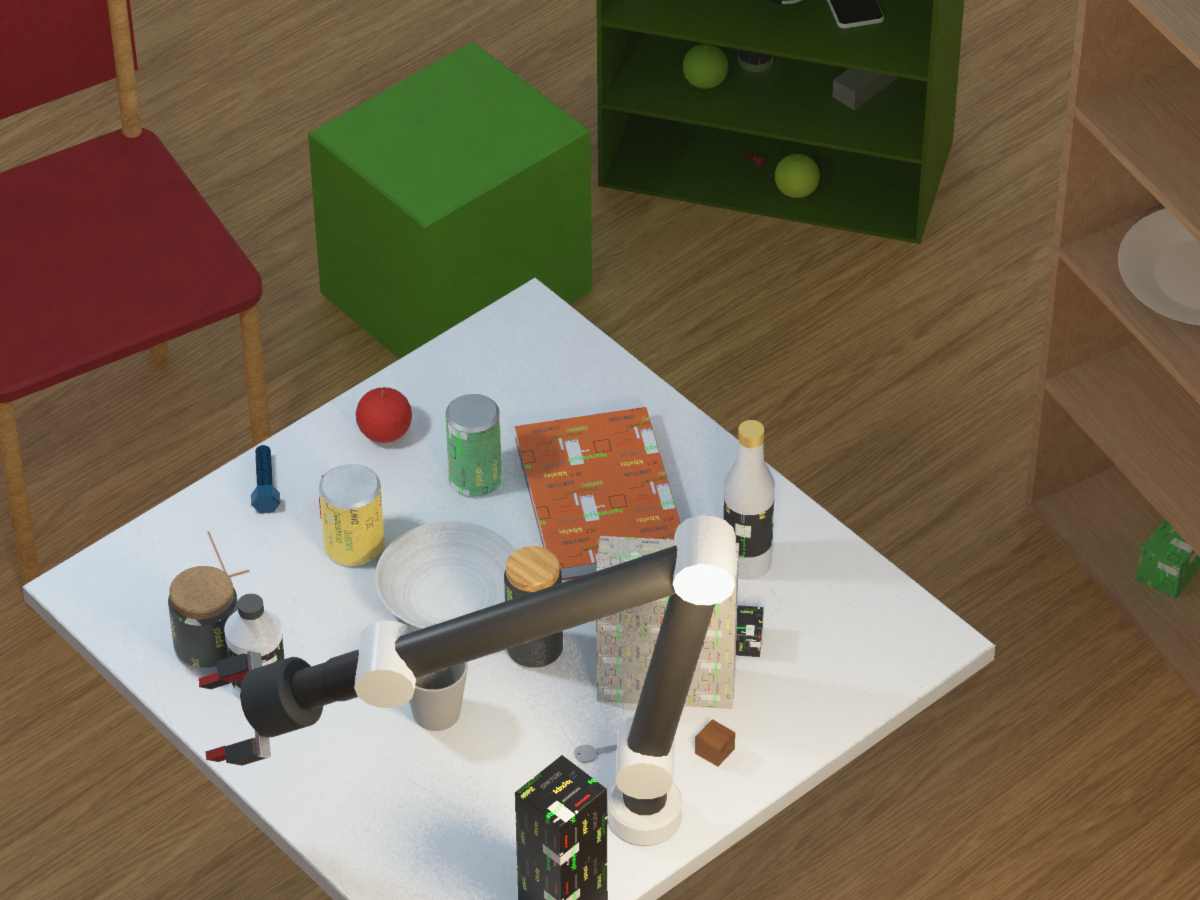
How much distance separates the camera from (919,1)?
20.059 ft

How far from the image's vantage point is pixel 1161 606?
18.640ft

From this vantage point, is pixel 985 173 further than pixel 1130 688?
Yes

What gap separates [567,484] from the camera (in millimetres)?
4803

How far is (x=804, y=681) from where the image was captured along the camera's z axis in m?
4.611

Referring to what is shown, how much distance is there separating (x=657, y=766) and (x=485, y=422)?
0.585m

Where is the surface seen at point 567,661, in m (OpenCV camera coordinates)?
(-0.039, 0.251, 4.634)

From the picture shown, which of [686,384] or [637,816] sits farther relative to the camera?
[686,384]

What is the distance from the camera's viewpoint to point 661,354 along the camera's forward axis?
6.069m

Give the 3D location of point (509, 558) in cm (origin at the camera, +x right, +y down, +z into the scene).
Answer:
(-10.5, 12.6, 454.5)

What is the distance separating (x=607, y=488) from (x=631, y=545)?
0.341 m

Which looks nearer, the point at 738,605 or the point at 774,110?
the point at 738,605

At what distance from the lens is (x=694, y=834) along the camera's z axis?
14.613 ft

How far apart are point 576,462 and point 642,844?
588mm

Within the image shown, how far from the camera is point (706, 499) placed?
4814 millimetres

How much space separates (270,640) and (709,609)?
60.8 cm

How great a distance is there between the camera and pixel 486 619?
13.736 feet
